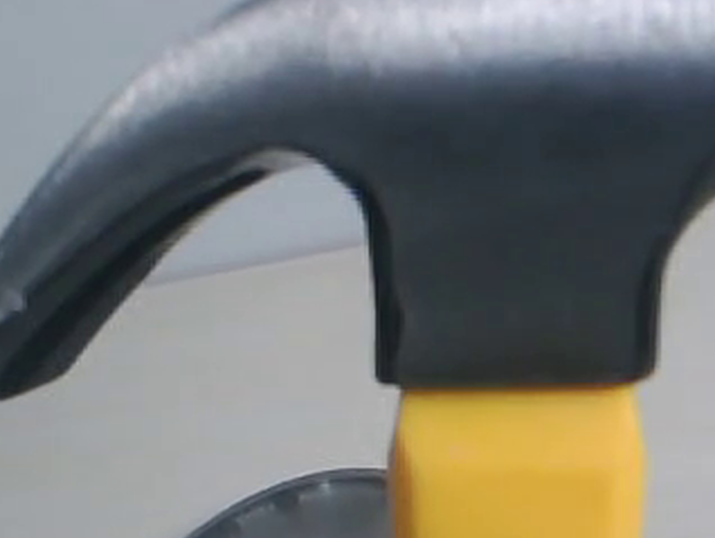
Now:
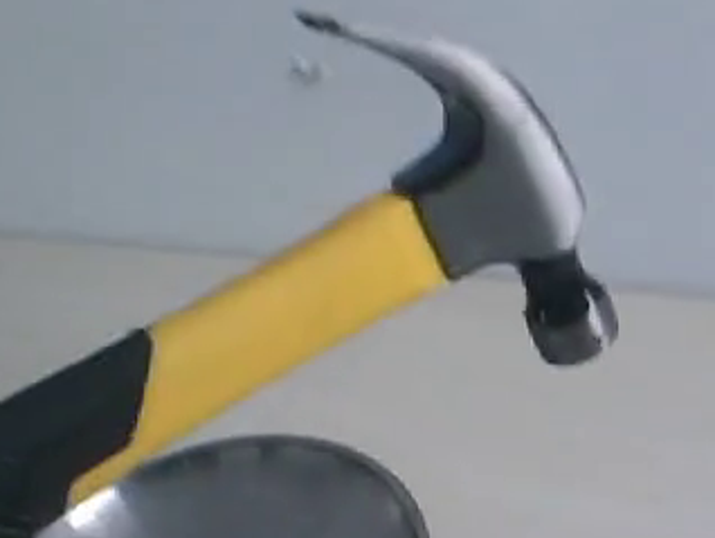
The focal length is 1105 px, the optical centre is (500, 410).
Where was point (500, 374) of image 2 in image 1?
hidden
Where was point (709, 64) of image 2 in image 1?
out of view
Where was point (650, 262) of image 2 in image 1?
hidden
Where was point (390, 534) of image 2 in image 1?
out of view
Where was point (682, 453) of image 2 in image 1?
out of view
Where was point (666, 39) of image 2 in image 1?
out of view
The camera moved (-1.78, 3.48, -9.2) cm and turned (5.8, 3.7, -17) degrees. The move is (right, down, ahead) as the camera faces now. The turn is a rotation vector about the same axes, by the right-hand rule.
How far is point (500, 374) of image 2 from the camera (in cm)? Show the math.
Same point in image 1: hidden, so can't triangulate
Depth ~ 61.5 cm
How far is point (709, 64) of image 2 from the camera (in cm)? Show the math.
Same point in image 1: out of view, so can't triangulate
Depth ~ 54.8 cm
